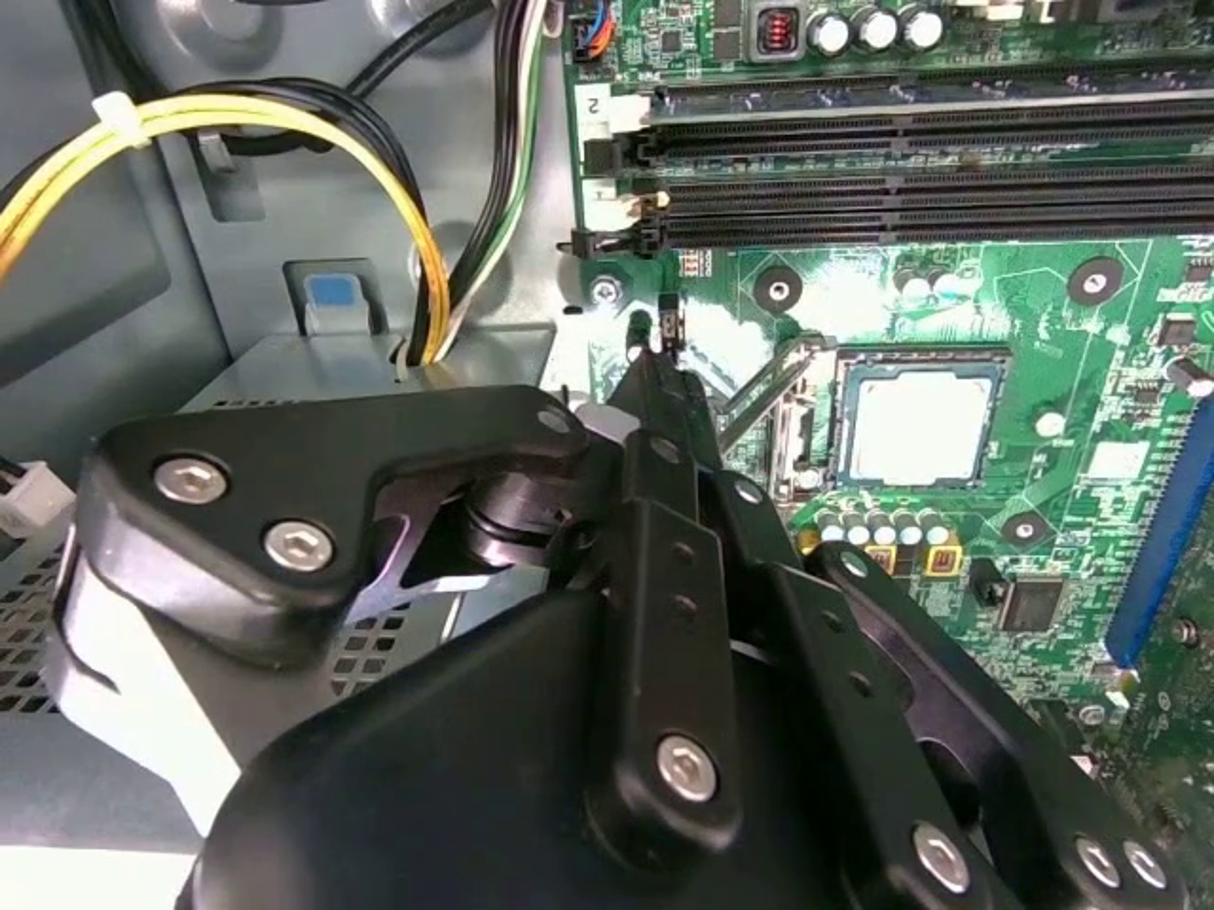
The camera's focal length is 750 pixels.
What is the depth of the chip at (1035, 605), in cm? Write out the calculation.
Actual span ≈ 1.6 cm
Opposite edges: (1004, 605), (1057, 605)
Span in pixels = 1057 - 1004 = 53 px
Depth = focal length · actual span / span in pixels = 750 · 1.6 / 53 = 22.6 cm
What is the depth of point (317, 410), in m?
0.090
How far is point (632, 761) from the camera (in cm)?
6.1
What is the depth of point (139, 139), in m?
0.114
